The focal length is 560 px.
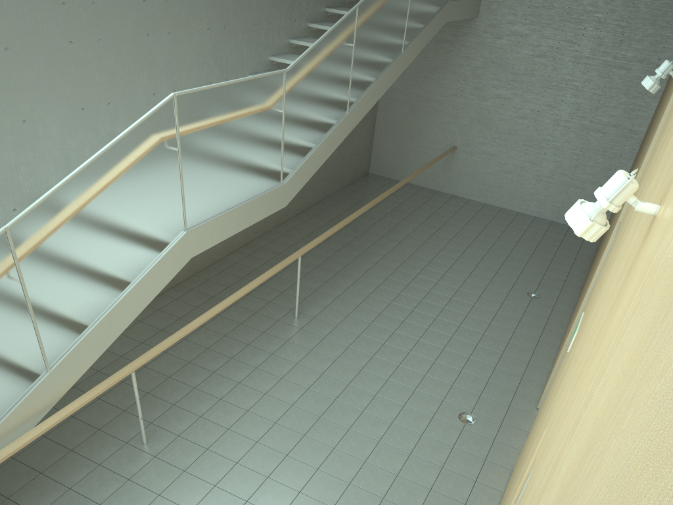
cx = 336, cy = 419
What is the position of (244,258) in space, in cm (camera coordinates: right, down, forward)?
(-133, -232, 802)

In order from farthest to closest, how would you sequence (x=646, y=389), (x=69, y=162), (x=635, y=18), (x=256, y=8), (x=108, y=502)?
(x=635, y=18) → (x=256, y=8) → (x=69, y=162) → (x=108, y=502) → (x=646, y=389)

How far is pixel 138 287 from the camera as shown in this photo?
4.36 metres

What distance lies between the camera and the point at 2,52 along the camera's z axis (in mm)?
4326

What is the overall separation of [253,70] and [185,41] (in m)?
1.34

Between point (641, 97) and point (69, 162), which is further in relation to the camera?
point (641, 97)

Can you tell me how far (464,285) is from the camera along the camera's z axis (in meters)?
8.05

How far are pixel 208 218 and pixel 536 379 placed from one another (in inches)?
156

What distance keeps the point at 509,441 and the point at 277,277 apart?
3957mm

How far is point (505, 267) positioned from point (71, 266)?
6.69 meters

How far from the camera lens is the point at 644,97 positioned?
8.77 metres

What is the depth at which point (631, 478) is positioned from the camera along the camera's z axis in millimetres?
573

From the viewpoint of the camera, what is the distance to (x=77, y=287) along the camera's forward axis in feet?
12.7

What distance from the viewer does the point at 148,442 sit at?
5.05m

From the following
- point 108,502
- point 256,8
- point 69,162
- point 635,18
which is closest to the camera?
point 108,502

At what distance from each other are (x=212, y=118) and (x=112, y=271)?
151 centimetres

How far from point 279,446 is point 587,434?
4.27 m

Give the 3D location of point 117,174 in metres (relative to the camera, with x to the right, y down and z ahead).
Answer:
(-1.49, -1.67, 3.81)

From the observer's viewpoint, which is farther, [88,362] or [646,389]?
[88,362]

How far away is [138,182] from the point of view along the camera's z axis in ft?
13.1

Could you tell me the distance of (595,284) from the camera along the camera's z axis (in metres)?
3.72

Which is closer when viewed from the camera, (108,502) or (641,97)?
(108,502)

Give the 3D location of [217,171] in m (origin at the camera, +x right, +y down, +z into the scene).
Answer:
(-1.01, -2.10, 4.73)
